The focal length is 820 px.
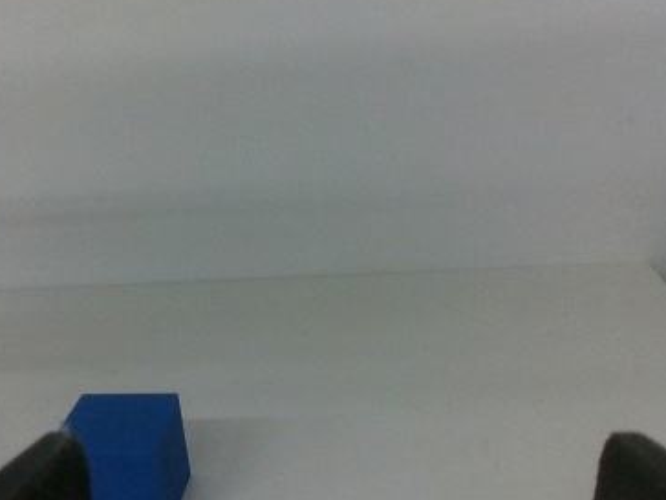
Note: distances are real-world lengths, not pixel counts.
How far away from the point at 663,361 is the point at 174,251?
1.184ft

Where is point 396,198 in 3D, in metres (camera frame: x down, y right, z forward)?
(-0.039, 0.048, 0.633)

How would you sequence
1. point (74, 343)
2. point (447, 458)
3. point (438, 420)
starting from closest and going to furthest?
point (447, 458) → point (438, 420) → point (74, 343)

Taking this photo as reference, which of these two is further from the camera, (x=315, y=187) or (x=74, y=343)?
(x=315, y=187)

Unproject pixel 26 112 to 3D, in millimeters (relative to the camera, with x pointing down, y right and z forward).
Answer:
(-103, -230, 613)

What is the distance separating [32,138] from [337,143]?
0.760ft

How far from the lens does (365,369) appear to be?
1.718 feet

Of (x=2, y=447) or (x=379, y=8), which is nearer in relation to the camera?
(x=2, y=447)

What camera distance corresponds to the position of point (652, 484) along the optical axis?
10.0 cm

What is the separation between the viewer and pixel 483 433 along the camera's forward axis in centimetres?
45.4

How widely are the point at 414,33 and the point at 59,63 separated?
256 mm

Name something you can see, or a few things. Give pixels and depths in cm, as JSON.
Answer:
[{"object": "blue cube", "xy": [128, 464], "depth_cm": 36.5}]

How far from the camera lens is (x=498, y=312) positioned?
59.1cm

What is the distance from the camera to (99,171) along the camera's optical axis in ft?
2.064

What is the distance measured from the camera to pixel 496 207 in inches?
24.97

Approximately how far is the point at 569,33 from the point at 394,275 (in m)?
0.216

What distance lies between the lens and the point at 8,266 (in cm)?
66.2

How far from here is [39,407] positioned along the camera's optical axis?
0.497 meters
